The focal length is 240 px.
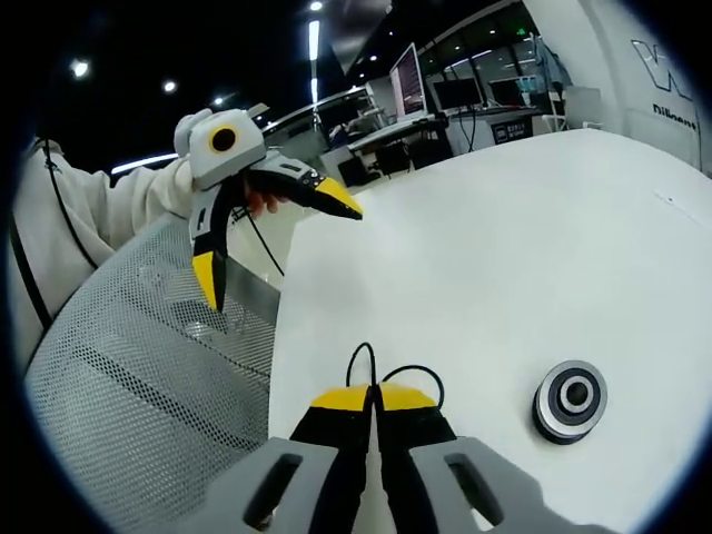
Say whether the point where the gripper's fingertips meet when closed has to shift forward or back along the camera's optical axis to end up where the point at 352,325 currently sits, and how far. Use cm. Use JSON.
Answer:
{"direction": "forward", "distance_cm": 7.2}

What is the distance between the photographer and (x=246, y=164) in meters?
0.19

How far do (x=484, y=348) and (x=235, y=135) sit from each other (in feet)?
0.85

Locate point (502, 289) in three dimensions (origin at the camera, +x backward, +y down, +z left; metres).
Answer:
(-0.161, 0.013, -0.107)

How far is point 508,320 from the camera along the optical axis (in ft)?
0.45

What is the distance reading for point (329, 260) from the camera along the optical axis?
0.31 metres

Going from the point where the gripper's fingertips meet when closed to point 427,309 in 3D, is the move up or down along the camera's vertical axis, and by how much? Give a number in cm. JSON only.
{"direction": "up", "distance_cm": 3.4}

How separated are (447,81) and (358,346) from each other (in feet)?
10.16

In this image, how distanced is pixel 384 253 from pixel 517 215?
168 millimetres

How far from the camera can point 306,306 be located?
246 millimetres

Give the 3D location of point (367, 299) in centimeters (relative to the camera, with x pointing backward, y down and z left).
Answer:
(-21.6, 2.4, -0.3)

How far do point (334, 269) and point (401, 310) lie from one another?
12.1 centimetres

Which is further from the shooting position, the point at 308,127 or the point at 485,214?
the point at 308,127

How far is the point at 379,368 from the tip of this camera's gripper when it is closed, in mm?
28

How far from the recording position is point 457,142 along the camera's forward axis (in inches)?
78.69

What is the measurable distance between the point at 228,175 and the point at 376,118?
14.779 feet

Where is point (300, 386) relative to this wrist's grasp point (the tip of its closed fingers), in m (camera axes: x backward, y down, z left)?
(-0.037, 0.026, 0.053)

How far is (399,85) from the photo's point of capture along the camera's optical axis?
0.65 metres

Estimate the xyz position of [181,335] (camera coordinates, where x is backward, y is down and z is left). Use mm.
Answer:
(-166, 58, 171)

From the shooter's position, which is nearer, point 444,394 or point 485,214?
point 444,394

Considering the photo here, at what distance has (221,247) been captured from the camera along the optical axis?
0.17 m

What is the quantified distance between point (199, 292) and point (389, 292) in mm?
201

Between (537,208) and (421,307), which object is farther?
(537,208)

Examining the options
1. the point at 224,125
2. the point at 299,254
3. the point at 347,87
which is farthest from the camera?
the point at 347,87

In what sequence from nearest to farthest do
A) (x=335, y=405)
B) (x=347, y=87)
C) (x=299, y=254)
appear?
(x=335, y=405), (x=299, y=254), (x=347, y=87)

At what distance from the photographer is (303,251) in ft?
1.23

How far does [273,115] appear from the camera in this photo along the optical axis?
4.38 meters
